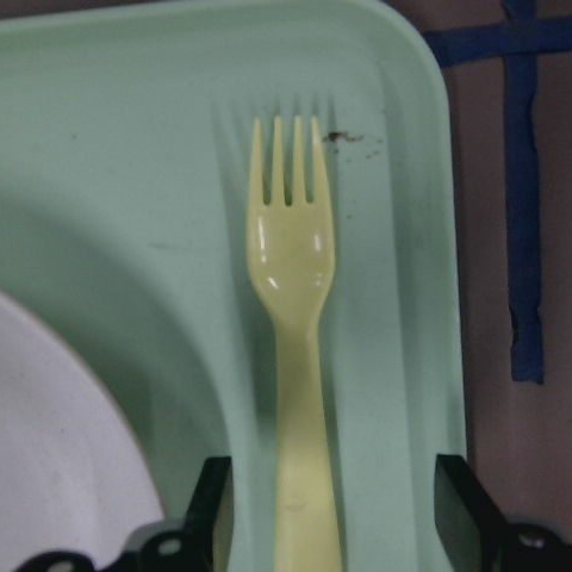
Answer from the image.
quick check: the fork left or right of the tool tip
=> Left
What two moves in the plane perpendicular to the gripper's axis would put the TCP in line with the plate located at (29, 465)?
=> Left 4 inches / up 0 inches
